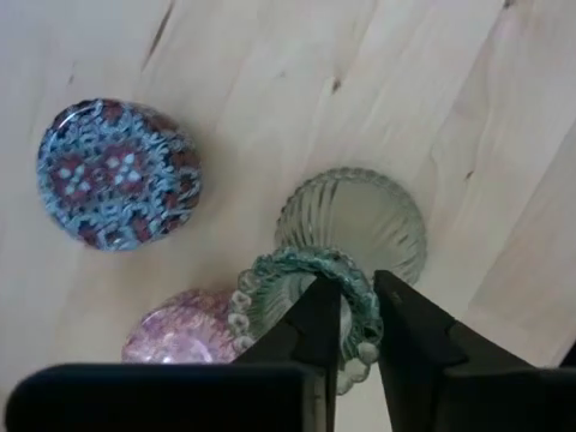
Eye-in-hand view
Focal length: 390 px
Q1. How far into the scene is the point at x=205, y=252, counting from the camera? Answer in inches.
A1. 7.7 inches or so.

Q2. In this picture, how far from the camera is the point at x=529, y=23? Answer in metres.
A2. Somewhere near 0.147 metres.

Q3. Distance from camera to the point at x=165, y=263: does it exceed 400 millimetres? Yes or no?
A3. no

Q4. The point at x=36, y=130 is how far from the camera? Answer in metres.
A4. I'd estimate 0.209 metres.

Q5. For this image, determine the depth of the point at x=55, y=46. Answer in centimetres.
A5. Depth: 19.9 centimetres.

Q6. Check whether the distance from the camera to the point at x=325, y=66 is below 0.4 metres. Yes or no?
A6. yes

